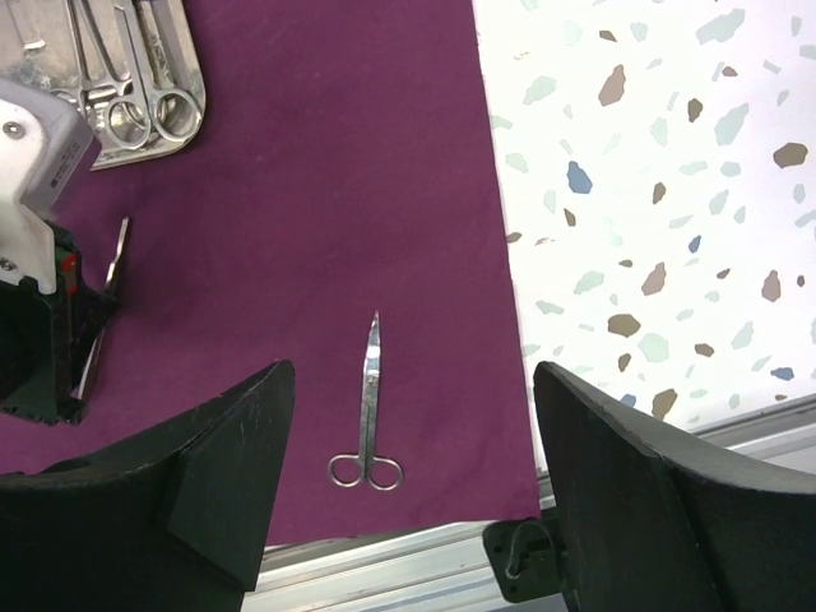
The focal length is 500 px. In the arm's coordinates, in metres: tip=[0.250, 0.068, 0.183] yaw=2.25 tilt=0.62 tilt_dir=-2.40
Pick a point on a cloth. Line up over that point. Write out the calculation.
Cloth: pixel (329, 198)
Where the gripper would land: (429, 272)
Offset right in the picture ≈ -0.061 m
Offset up in the picture ≈ 0.047 m
Picture right, in the arm's axes = (cos(yaw), sin(yaw)) = (cos(2.25), sin(2.25)) = (-0.628, 0.778)
Picture up, in the arm's axes = (-sin(yaw), cos(yaw)) = (-0.778, -0.628)
Move = offset right × picture right + offset up × picture up = -0.061 × (-0.628, 0.778) + 0.047 × (-0.778, -0.628) = (0.002, -0.077) m
Target = tip + move = (0.250, 0.068) + (0.002, -0.077) = (0.252, -0.009) m
Length of the move = √(0.002² + (-0.077)²) = 0.077 m
Already lined up (within 0.02 m)? 0.077 ≥ 0.02, so no
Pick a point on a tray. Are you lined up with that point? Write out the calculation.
Tray: pixel (38, 56)
Where the gripper would land: (429, 272)
Offset right in the picture ≈ -0.223 m
Offset up in the picture ≈ 0.128 m
Picture right, in the arm's axes = (cos(yaw), sin(yaw)) = (cos(2.25), sin(2.25)) = (-0.628, 0.778)
Picture up, in the arm's axes = (-sin(yaw), cos(yaw)) = (-0.778, -0.628)
Move = offset right × picture right + offset up × picture up = -0.223 × (-0.628, 0.778) + 0.128 × (-0.778, -0.628) = (0.040, -0.254) m
Target = tip + move = (0.250, 0.068) + (0.040, -0.254) = (0.290, -0.186) m
Length of the move = √(0.040² + (-0.254)²) = 0.257 m
Lined up (within 0.02 m)? 0.257 ≥ 0.02, so no
